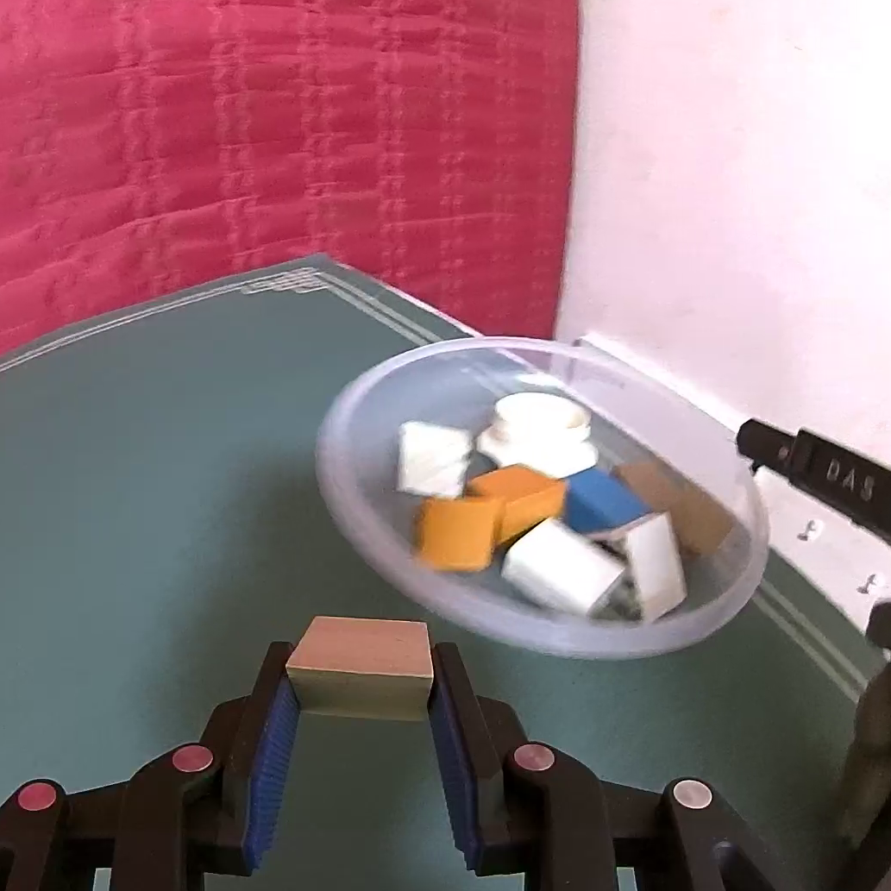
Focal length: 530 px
If an outpainting tool extended the scene outward past the blue block @ [602, 501], away from the tan wooden block @ [353, 668], which border would grow, left or right? right
Would 'it's to the left of the blue block @ [602, 501]' be a correct hint for locating the tan wooden block @ [353, 668] in this photo? yes
